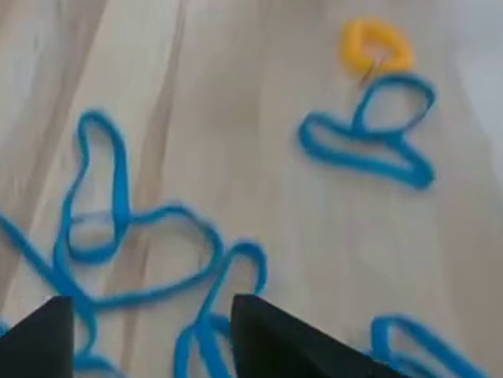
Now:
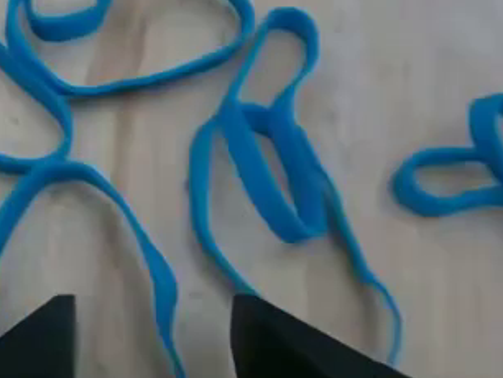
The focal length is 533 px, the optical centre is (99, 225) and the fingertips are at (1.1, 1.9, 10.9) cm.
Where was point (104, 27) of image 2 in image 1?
[118, 254]
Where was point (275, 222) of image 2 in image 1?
out of view
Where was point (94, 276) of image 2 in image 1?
out of view
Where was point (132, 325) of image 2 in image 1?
out of view
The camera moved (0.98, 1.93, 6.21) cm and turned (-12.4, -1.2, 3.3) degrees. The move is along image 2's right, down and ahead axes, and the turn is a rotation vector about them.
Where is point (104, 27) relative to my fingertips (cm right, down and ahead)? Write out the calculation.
Match in image 1: (118, 254)
Lens distortion: small
With the camera's turn undone = (118, 254) rotated by (12.4, 1.2, -3.3) degrees = (128, 136)
Disparity in y = 136 - 27 = 109 px
Pixels from centre = 136 - 225 = -89 px
Depth = (focal length * move down - pixels from centre * move ahead) / disparity = (533 * 1.93 - (-89) * 6.21) / 109 = (1028.69 - (-552.69)) / 109 = 1581.38 / 109 = 14.5 cm
Right of the camera = (x - centre x) * depth / focal length = (104 - 99) * 14.5 / 533 = 0.1 cm
Down from the camera = (y - centre y) * depth / focal length = (27 - 225) * 14.5 / 533 = -5.4 cm
From the fingertips = (right, down, depth) - fingertips = (0.1, -5.4, 14.5) - (1.1, 1.9, 10.9) = (-1.0, -7.3, 3.6) cm
Between the fingers? no
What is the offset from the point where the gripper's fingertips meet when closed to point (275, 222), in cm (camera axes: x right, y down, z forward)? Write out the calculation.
Match in image 1: out of view, so can't triangulate
Depth ~ 12.3 cm
Right of the camera = (x - centre x) * depth / focal length = (275 - 99) * 12.3 / 533 = 4.1 cm
Down from the camera = (y - centre y) * depth / focal length = (222 - 225) * 12.3 / 533 = -0.1 cm
From the fingertips = (right, down, depth) - fingertips = (4.1, -0.1, 12.3) - (1.1, 1.9, 10.9) = (3.0, -2.0, 1.4) cm
Between the fingers? no
